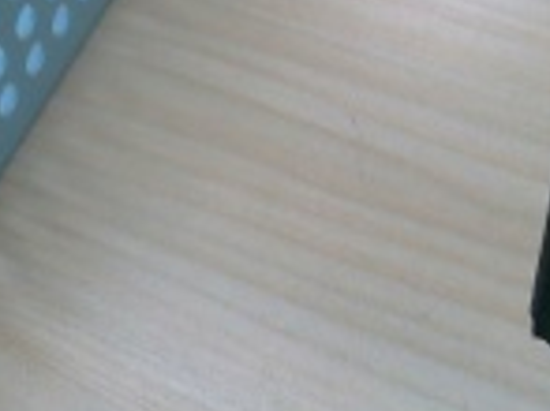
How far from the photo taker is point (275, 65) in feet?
0.80

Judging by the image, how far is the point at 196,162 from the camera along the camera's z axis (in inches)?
8.92

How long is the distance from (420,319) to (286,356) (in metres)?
0.03

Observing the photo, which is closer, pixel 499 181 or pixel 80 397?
pixel 80 397

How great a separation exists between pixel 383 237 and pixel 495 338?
1.36 inches

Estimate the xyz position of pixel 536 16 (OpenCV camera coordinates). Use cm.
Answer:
(7.7, -5.7, 25.7)

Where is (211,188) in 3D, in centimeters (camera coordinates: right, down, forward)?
(-1.8, -0.5, 22.2)

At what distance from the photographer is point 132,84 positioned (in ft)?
0.78

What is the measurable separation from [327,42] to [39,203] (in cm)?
9.9

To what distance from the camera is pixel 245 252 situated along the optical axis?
0.21m

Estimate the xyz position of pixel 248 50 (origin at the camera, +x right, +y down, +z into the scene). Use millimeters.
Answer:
(-8, -47, 246)

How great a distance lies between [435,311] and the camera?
0.692 feet

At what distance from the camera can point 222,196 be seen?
0.22 meters

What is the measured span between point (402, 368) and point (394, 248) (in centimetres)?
3.1

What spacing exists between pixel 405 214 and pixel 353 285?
2.5 cm

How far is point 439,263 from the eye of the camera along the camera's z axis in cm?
21.7

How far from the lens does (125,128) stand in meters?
0.23

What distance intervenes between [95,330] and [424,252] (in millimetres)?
85

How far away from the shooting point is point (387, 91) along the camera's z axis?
0.24m
